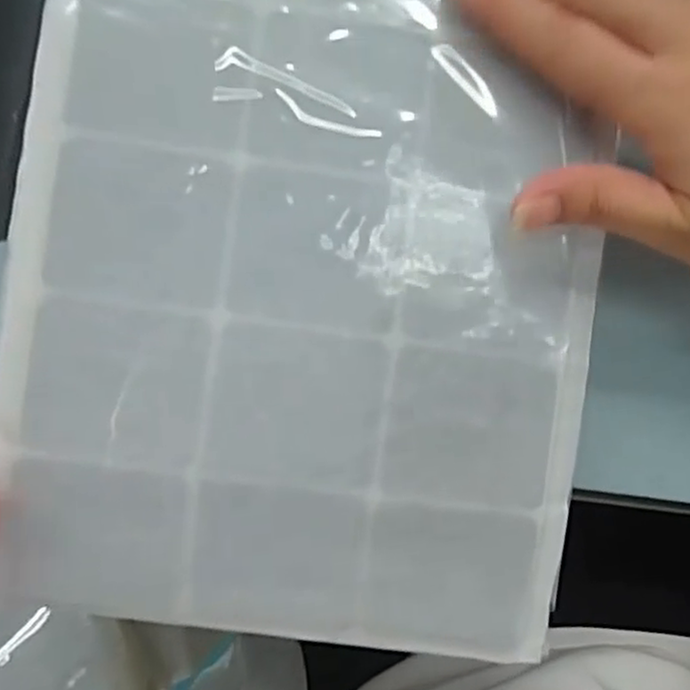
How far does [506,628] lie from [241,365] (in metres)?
0.131

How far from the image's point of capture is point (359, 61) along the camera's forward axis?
0.237 m

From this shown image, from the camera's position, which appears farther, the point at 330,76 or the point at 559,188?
the point at 330,76

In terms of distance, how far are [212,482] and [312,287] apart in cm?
7.3

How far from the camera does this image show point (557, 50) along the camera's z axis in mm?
208

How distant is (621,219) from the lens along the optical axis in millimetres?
202

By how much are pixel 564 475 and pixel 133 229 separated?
0.549 feet

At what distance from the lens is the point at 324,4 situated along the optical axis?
9.39 inches

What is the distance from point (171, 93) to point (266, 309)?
78 mm

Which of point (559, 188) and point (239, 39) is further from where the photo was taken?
point (239, 39)

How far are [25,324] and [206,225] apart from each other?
0.067m

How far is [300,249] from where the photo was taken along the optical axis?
23.9cm

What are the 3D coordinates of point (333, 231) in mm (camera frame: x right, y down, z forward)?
(-2, -38, 238)

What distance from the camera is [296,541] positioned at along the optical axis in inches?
9.42

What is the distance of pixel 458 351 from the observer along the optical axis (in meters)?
0.234

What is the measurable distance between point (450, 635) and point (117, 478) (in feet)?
0.411

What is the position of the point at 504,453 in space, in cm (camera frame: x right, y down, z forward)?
(5.6, 3.7, 23.4)

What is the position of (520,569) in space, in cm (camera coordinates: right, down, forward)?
(6.2, 7.8, 23.7)

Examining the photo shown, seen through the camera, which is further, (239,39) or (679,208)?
(239,39)

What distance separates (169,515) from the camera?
0.799 ft

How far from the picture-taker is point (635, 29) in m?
0.199
